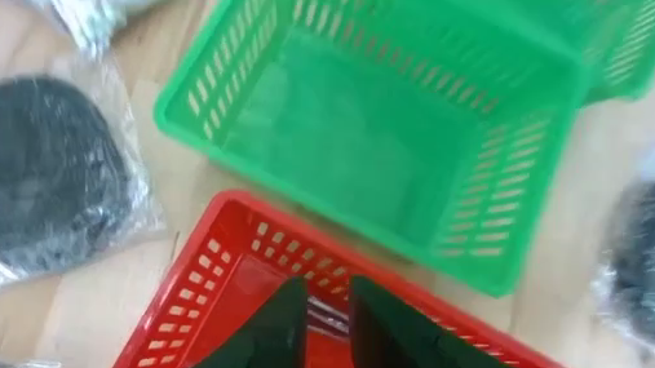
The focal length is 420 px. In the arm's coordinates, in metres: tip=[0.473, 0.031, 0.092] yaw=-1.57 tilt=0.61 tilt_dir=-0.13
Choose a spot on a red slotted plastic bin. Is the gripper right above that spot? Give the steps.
Red slotted plastic bin: at (253, 247)
Where the gripper would land: (298, 310)
Error right in the image: about -0.022 m
Error up in the image: about 0.029 m
Image right, in the arm's axes = (cos(yaw), sin(yaw)) = (cos(-1.57), sin(-1.57)) = (0.001, -1.000)
Image up, in the arm's axes = (-sin(yaw), cos(yaw)) = (1.000, 0.001)
Move = error right * image right + error up * image up = -0.022 * (0.001, -1.000) + 0.029 * (1.000, 0.001) = (0.029, 0.022) m
Goal = tip + move = (0.473, 0.031) + (0.029, 0.022) = (0.502, 0.053) m
Distance to move = sqrt(0.029^2 + 0.022^2) = 0.036 m
Lined up (within 0.02 m)? 0.036 >= 0.02, so no
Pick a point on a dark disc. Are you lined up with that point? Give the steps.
Dark disc: at (38, 172)
Where the gripper would land: (298, 310)
Error right in the image: about -0.121 m
Error up in the image: about 0.061 m
Image right, in the arm's axes = (cos(yaw), sin(yaw)) = (cos(-1.57), sin(-1.57)) = (0.001, -1.000)
Image up, in the arm's axes = (-sin(yaw), cos(yaw)) = (1.000, 0.001)
Move = error right * image right + error up * image up = -0.121 * (0.001, -1.000) + 0.061 * (1.000, 0.001) = (0.061, 0.121) m
Goal = tip + move = (0.473, 0.031) + (0.061, 0.121) = (0.534, 0.152) m
Distance to move = sqrt(0.061^2 + 0.121^2) = 0.136 m
Lined up (within 0.02 m)? 0.136 >= 0.02, so no
